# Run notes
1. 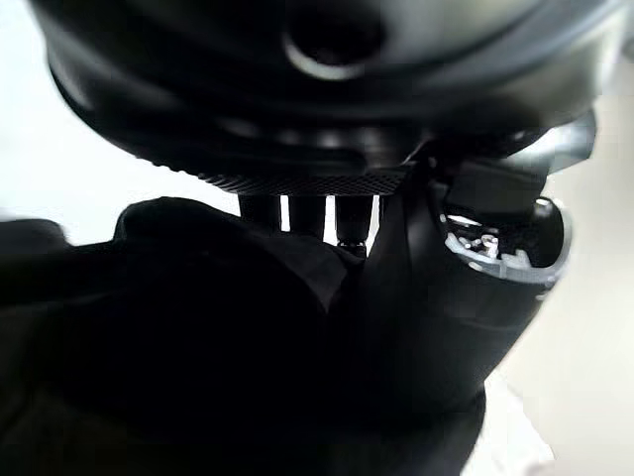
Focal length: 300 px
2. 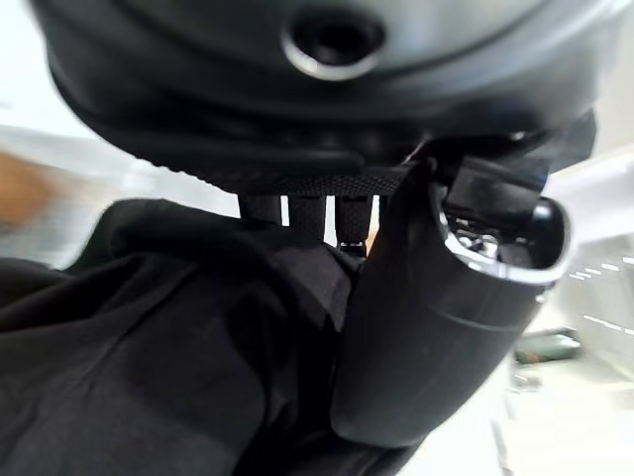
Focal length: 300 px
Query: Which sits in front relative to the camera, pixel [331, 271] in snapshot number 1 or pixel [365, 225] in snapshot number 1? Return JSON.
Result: {"result": "pixel [331, 271] in snapshot number 1"}
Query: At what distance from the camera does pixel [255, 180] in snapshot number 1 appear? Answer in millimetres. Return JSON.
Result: {"result_mm": 83}
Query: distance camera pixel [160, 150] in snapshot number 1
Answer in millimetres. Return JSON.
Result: {"result_mm": 65}
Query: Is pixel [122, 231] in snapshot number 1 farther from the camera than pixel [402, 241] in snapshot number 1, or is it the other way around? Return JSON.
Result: {"result": "pixel [122, 231] in snapshot number 1"}
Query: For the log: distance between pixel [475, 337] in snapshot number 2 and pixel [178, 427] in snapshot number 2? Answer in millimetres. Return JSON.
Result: {"result_mm": 80}
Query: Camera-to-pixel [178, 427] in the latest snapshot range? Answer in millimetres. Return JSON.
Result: {"result_mm": 81}
